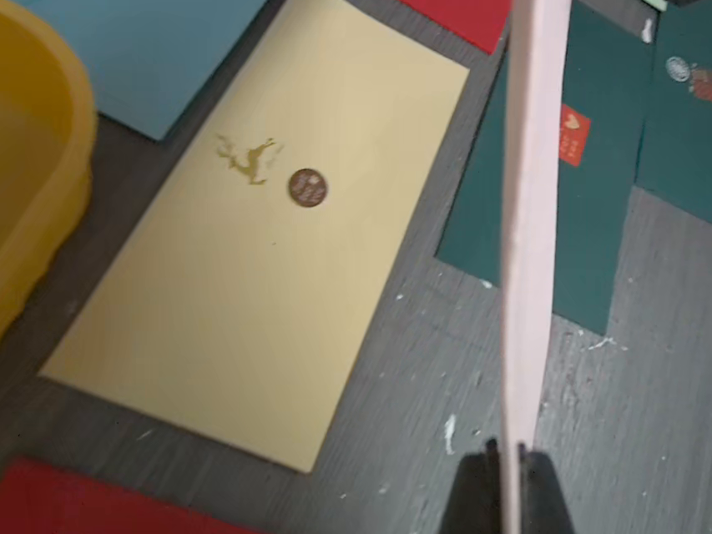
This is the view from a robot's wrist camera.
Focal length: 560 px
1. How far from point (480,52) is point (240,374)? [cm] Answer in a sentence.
As the crow flies, point (240,374) to point (480,52) is 22.1 cm.
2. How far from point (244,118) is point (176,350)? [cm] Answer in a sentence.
As the crow flies, point (176,350) to point (244,118) is 10.8 cm.
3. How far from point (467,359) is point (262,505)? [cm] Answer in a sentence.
As the crow flies, point (262,505) to point (467,359) is 10.6 cm.
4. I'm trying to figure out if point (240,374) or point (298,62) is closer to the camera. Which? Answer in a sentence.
Between point (240,374) and point (298,62), the one closer to the camera is point (240,374).
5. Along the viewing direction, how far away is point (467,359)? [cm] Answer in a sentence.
In this image, the depth of point (467,359) is roughly 28.9 cm.
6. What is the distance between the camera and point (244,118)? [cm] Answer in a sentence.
By my estimate, point (244,118) is 29.8 cm from the camera.
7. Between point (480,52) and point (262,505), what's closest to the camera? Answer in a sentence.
From the camera's viewpoint, the closer of point (480,52) and point (262,505) is point (262,505).
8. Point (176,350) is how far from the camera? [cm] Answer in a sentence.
Seen from the camera, point (176,350) lies at a depth of 26.8 cm.
